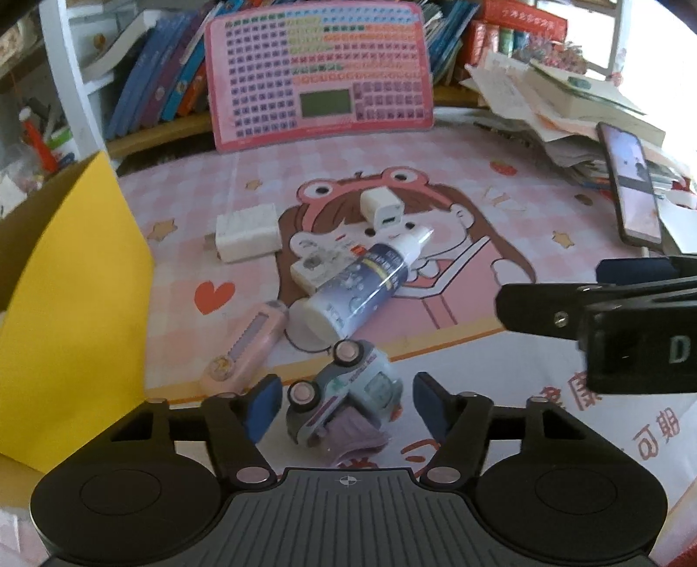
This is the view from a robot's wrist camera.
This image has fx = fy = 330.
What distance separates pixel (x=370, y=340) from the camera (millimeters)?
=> 206
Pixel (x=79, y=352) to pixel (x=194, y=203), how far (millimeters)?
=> 246
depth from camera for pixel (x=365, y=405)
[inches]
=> 6
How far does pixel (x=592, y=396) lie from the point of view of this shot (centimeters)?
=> 17
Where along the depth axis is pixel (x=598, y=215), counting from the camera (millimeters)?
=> 301
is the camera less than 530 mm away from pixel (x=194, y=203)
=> yes
